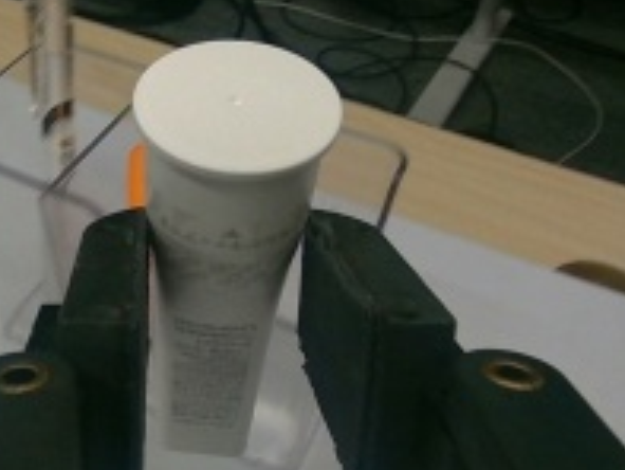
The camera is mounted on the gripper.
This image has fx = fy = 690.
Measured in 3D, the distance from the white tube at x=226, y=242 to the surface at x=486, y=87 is 59.6 inches.
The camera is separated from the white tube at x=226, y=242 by 3.5 inches.
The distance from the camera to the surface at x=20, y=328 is 9.8 inches.
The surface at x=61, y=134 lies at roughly 8.8 inches from the camera.
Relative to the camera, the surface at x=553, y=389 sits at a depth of 2.9 inches.
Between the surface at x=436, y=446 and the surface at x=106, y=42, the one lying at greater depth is the surface at x=106, y=42.
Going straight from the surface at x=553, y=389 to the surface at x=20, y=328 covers 8.8 inches.
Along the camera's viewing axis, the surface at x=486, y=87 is 60.1 inches out.
